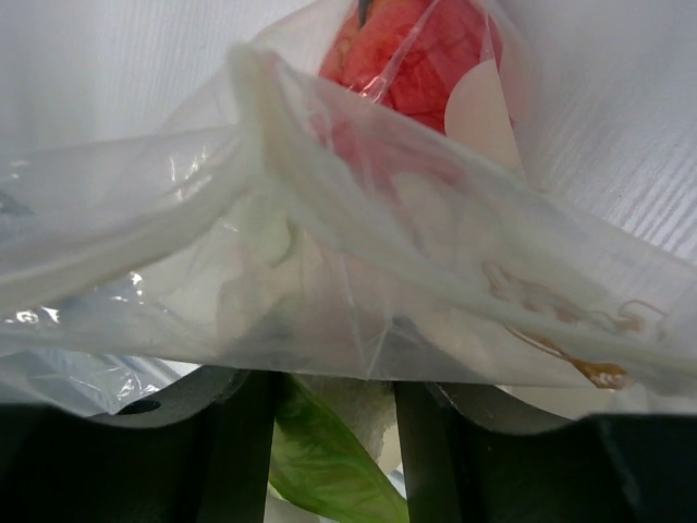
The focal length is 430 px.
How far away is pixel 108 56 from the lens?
0.784 ft

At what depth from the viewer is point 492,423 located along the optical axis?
62 millimetres

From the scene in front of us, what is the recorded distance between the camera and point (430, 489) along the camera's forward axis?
0.264 feet

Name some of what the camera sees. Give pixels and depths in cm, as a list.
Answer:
- white cauliflower [354, 406]: 12.8 cm

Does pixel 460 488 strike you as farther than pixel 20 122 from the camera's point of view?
No

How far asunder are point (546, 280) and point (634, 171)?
0.05m

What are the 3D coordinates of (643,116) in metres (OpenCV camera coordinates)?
(0.103, -0.052, 0.148)

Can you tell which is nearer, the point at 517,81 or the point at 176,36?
the point at 517,81

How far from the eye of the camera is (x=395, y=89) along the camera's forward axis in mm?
136

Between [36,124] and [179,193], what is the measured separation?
0.457 feet

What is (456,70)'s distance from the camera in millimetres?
137

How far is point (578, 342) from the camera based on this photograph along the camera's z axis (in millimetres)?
160

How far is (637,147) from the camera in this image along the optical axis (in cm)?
15.1

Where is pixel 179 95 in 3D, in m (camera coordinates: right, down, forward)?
(-0.091, -0.091, 0.227)

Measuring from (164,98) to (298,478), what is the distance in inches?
8.11

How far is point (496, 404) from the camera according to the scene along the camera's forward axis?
7.5cm

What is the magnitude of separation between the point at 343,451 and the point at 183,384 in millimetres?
54

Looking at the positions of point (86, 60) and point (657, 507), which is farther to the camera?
point (86, 60)
